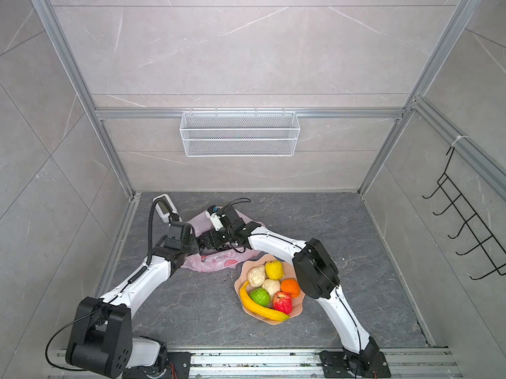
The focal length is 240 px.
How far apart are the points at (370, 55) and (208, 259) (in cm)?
88.1
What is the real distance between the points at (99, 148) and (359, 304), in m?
1.19
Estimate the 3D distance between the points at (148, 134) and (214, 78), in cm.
36.7
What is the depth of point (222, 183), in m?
1.24
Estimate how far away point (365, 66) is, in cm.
82.4
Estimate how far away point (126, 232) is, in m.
1.09
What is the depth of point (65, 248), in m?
0.81
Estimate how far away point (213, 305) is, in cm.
87.2
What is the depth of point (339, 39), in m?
0.77
